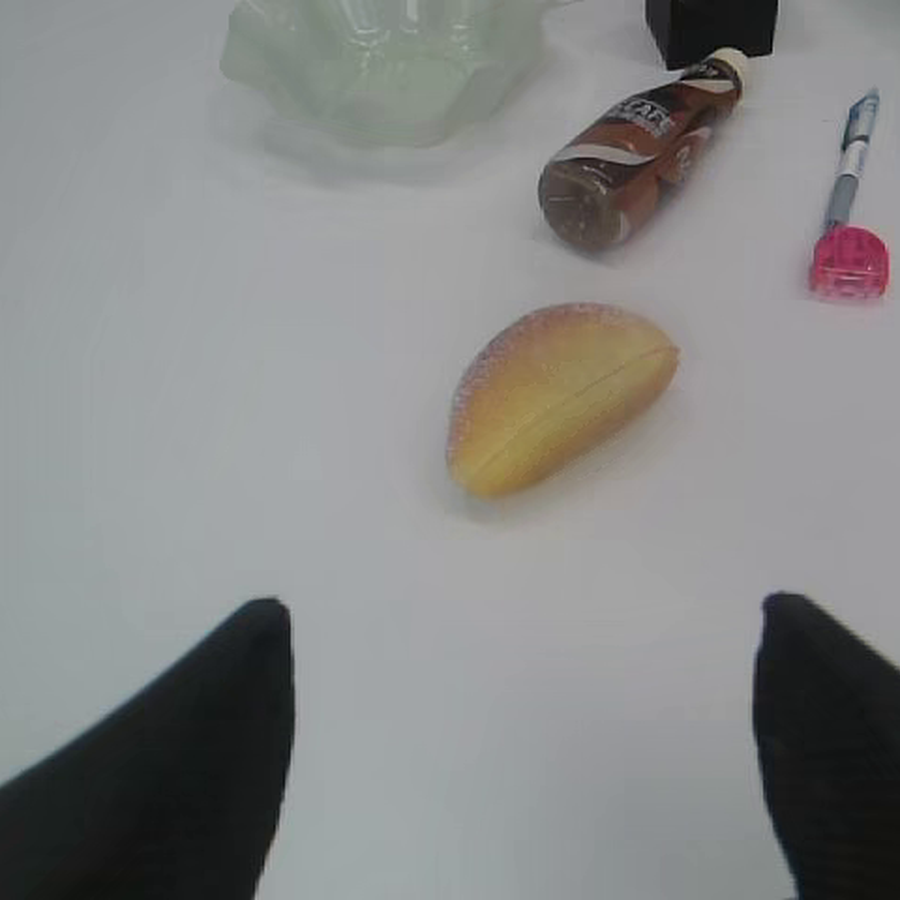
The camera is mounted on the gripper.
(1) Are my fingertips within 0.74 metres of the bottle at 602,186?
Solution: yes
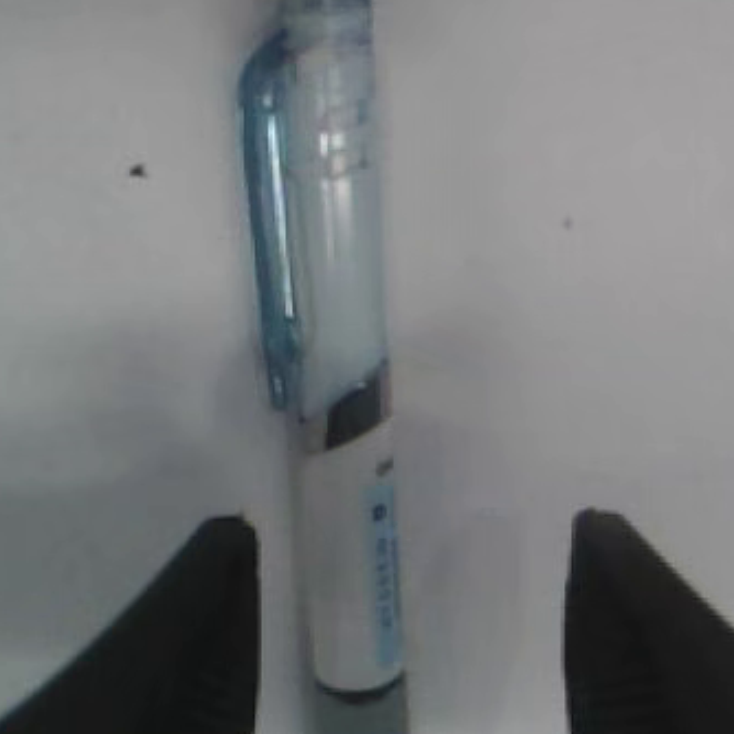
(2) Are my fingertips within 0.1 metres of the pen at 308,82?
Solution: yes
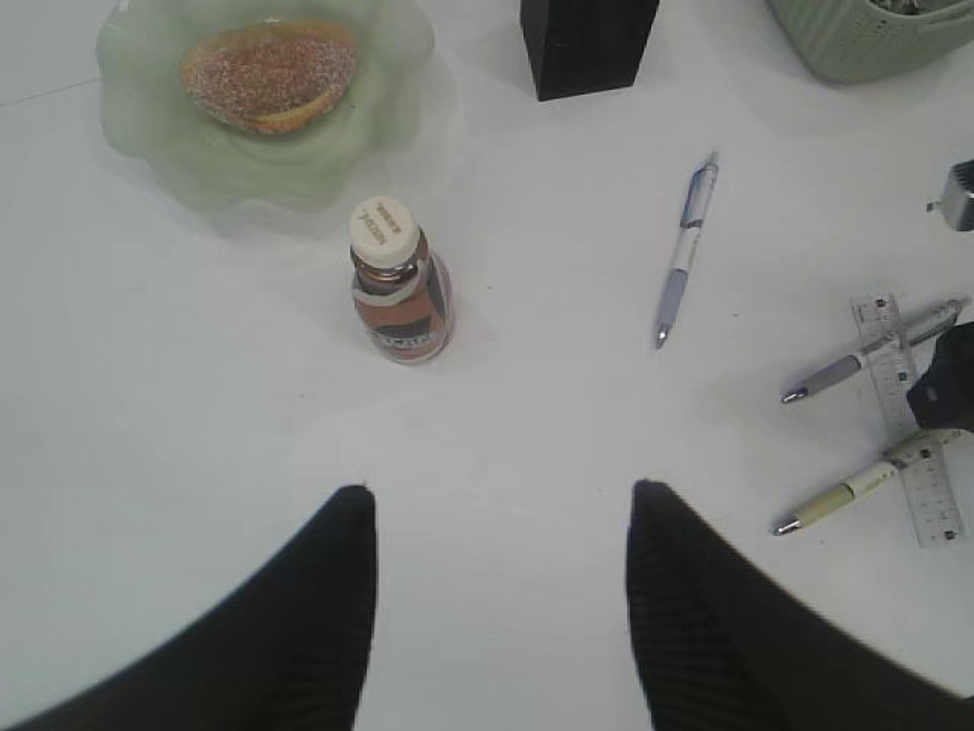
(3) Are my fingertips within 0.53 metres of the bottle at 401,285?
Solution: yes
